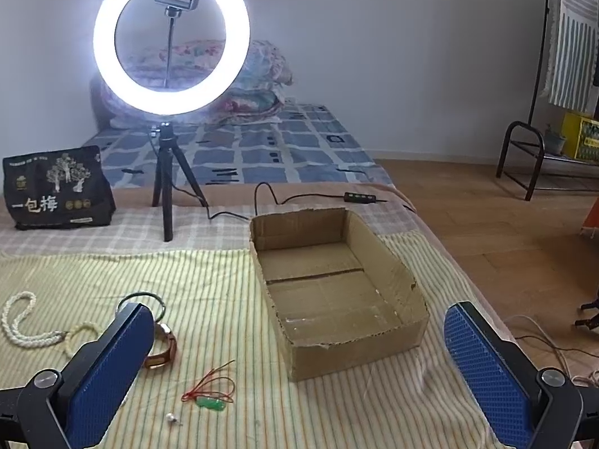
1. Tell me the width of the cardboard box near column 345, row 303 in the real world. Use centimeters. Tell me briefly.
The cardboard box near column 345, row 303 measures 18.4 centimeters across.
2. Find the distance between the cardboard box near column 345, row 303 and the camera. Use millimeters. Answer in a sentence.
In camera coordinates, the cardboard box near column 345, row 303 has a depth of 447 millimeters.
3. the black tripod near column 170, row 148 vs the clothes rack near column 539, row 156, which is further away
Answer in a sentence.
Between the black tripod near column 170, row 148 and the clothes rack near column 539, row 156, the greater distance from the camera belongs to the clothes rack.
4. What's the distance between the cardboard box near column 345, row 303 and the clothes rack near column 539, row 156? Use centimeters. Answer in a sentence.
A string stretched from the cardboard box near column 345, row 303 to the clothes rack near column 539, row 156 would measure 165.0 centimeters.
